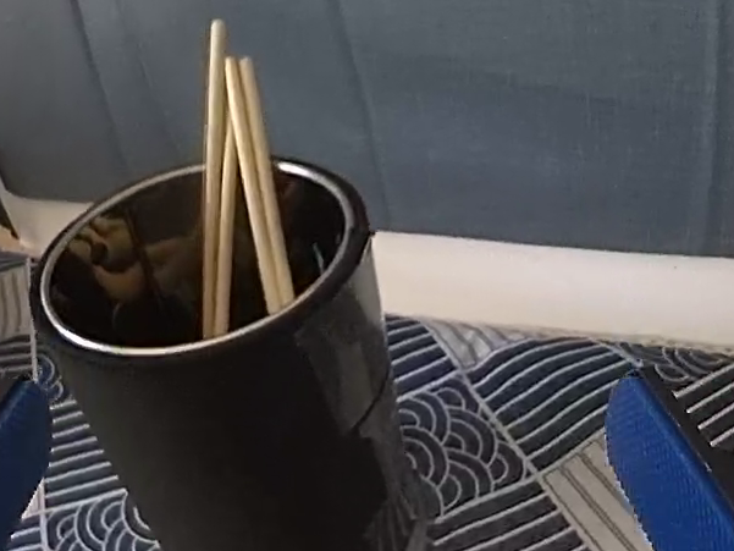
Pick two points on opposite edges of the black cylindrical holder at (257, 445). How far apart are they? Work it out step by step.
True size: about 9.1 cm
Edges: (97, 436), (391, 380)
Size in pixels = sqrt((391 - 97)^2 + (436 - 380)^2) = 299 px
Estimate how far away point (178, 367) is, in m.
0.180
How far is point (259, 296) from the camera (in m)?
0.265
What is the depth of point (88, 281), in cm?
24.1
